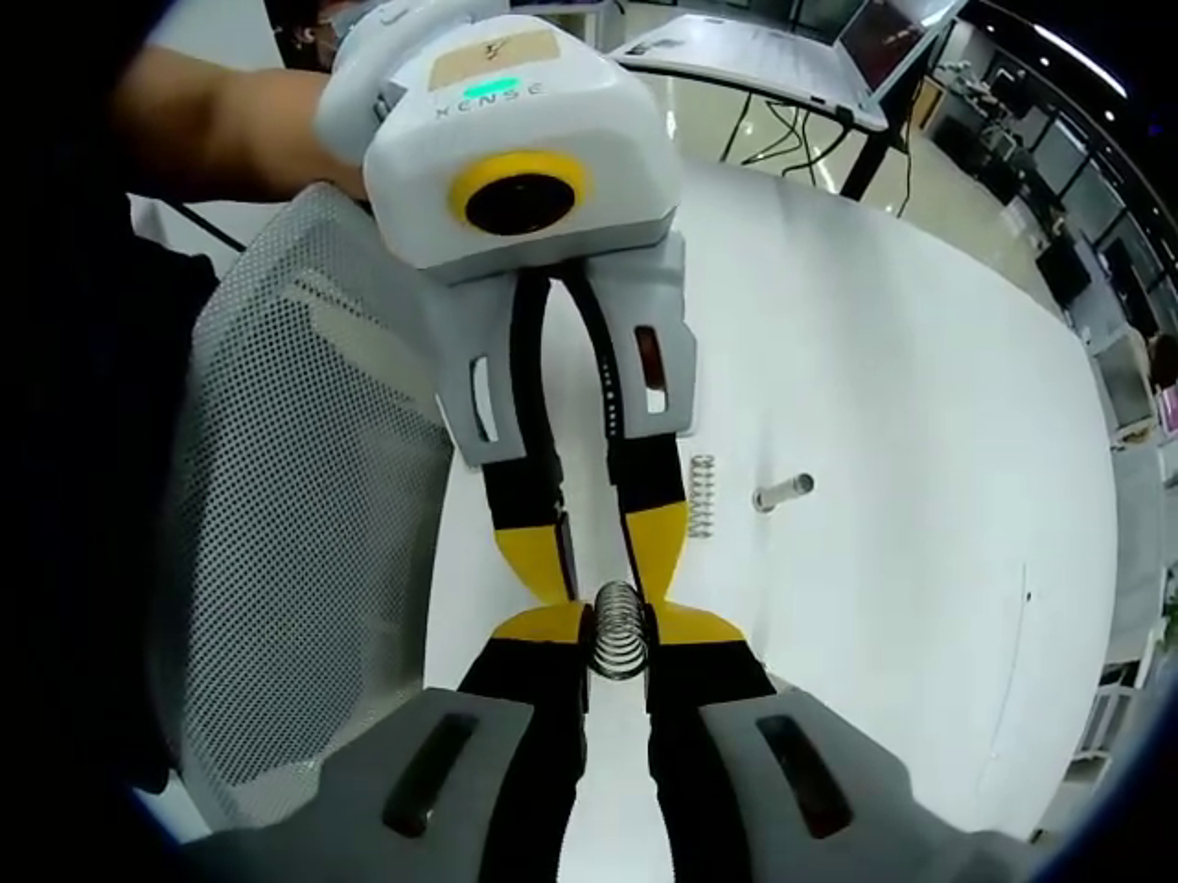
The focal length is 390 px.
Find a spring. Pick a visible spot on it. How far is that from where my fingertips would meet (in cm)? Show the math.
Where the fingertips would meet: pixel (614, 616), depth ≈ 12.5 cm
Spring: pixel (702, 477), depth ≈ 24.4 cm
Ahead = object depth - fingertip depth = 24.4 - 12.5 = 11.9 cm
Right of the fingertips ≈ 5.9 cm
Down from the fingertips ≈ -3.7 cm
Straight-line distance = √(ahead² + right² + down²) = √(11.9² + 5.9² + (-3.7)²) = 13.8 cm
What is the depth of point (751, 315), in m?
0.290
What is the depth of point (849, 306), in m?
0.299
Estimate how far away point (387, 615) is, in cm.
22.4
